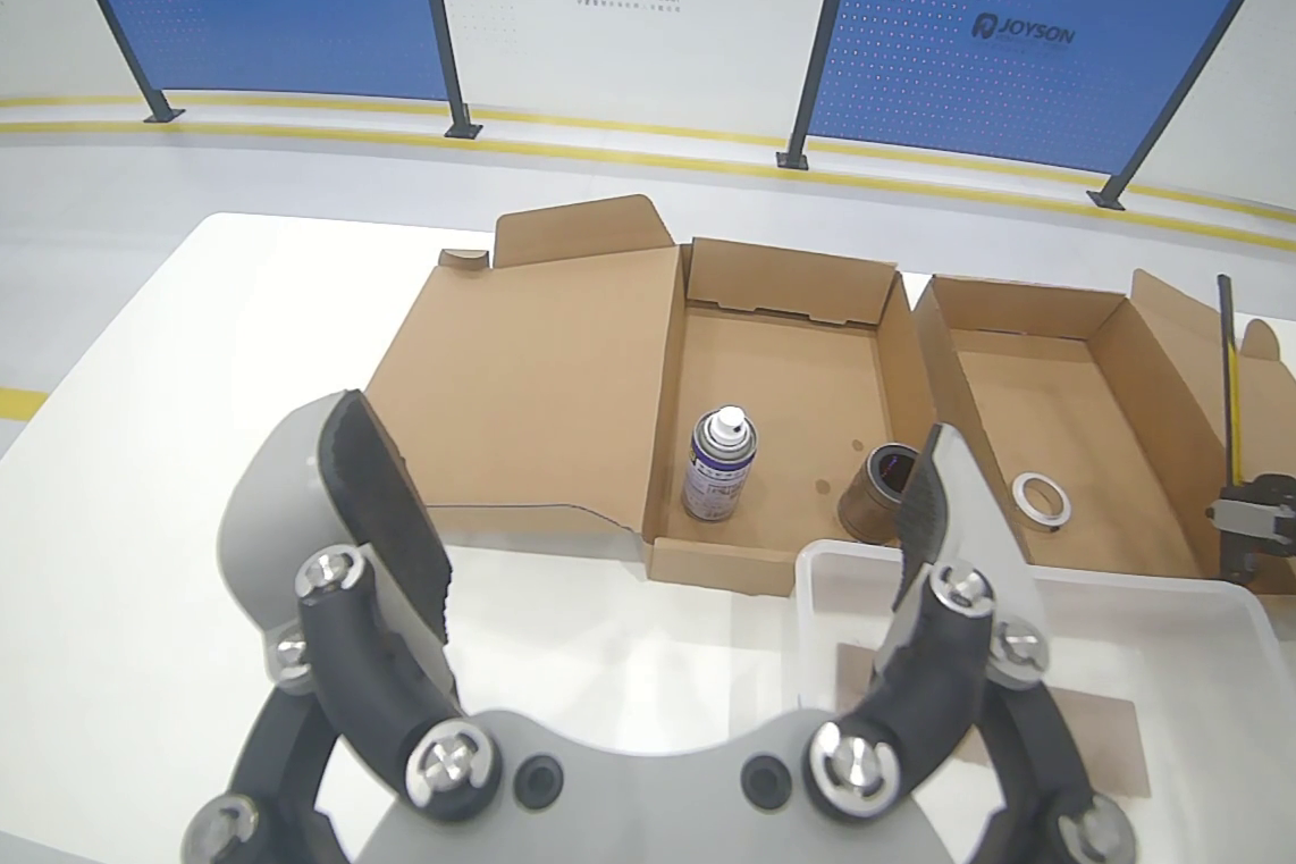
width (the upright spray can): 40 millimetres
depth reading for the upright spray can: 357 millimetres
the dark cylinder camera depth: 380 millimetres
